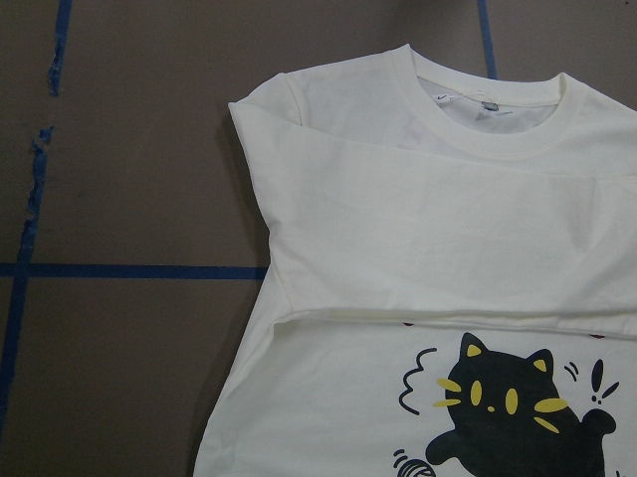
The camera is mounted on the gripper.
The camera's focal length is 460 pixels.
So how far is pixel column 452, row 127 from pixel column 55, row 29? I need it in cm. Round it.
36 centimetres.
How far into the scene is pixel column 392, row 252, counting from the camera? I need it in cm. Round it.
38 centimetres.
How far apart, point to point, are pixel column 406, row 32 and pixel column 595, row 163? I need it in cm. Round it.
23 centimetres.
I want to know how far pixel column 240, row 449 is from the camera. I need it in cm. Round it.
32 centimetres.
